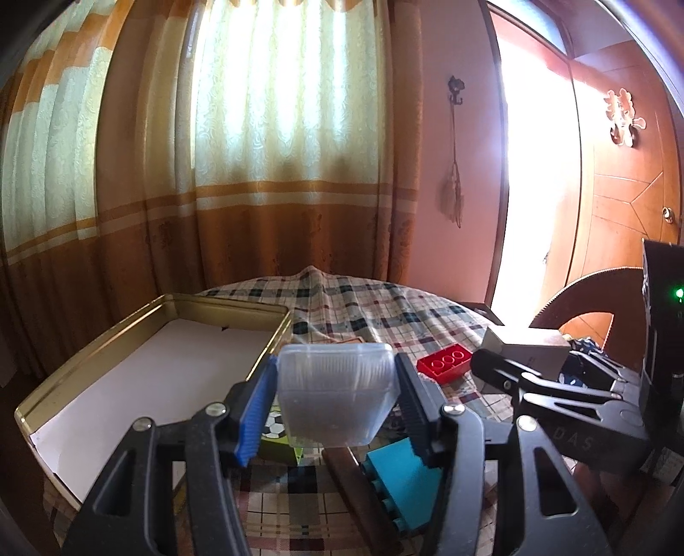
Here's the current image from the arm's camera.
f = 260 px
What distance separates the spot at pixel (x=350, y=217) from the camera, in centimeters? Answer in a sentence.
Relative to the camera, the spot at pixel (x=350, y=217) sits at a depth of 72.4 centimeters.
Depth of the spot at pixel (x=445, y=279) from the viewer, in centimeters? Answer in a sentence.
The distance from the camera to the spot at pixel (x=445, y=279) is 95.2 centimeters.
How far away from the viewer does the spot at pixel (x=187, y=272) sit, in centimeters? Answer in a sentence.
Looking through the camera, the spot at pixel (x=187, y=272) is about 67.9 centimeters away.
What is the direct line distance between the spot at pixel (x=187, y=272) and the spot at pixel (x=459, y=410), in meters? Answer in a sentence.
The distance of the spot at pixel (x=187, y=272) from the spot at pixel (x=459, y=410) is about 0.773 meters.
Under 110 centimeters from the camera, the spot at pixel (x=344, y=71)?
Yes
